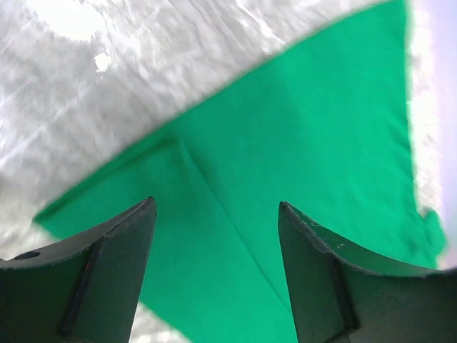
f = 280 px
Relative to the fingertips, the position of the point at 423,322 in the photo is lower.
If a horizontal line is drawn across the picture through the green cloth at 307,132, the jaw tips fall below it.
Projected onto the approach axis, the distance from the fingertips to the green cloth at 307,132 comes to 12.4 cm.
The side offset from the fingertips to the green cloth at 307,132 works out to 8.2 cm to the right.
